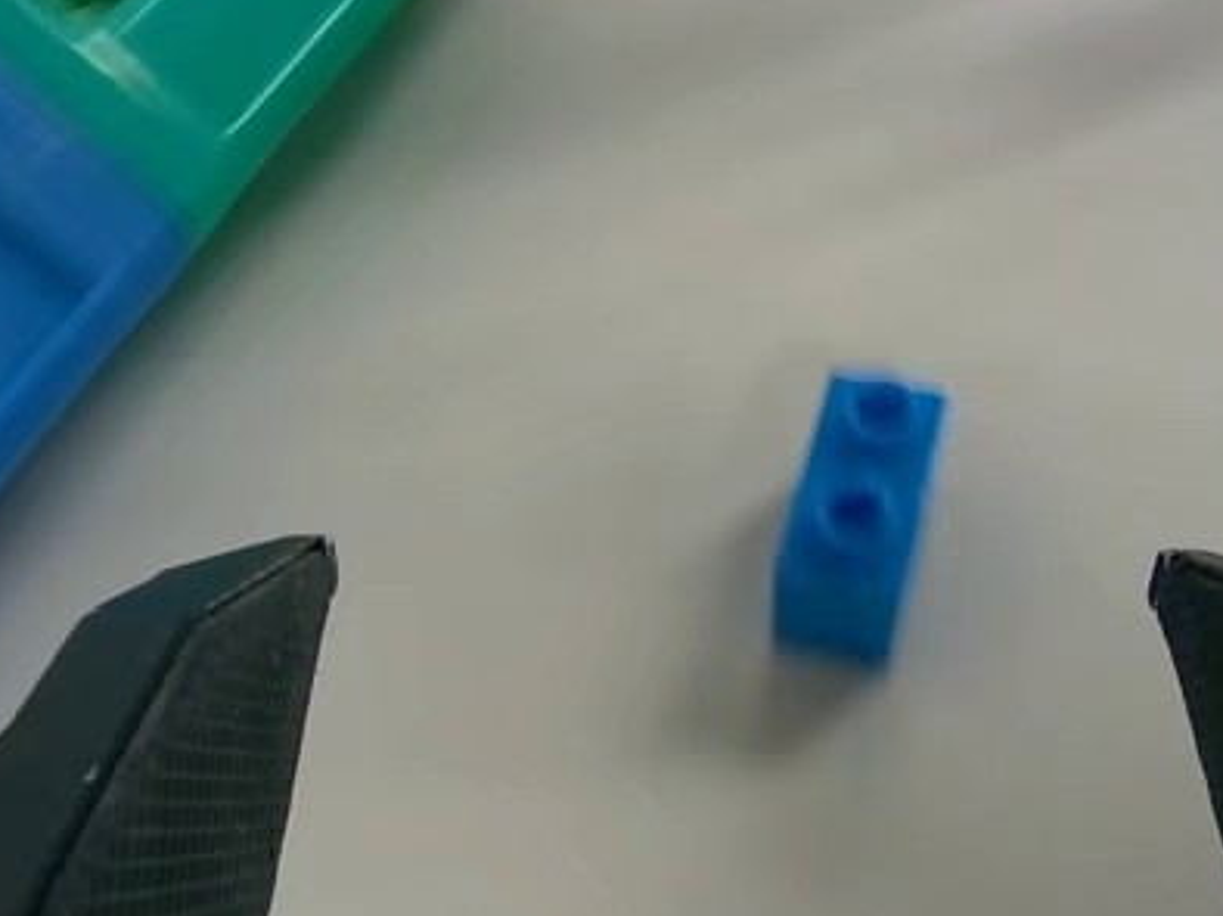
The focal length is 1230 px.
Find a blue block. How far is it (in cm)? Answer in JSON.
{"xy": [852, 538], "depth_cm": 15.1}
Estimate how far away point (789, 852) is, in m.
0.148
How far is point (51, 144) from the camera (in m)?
0.170
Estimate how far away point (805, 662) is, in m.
0.163
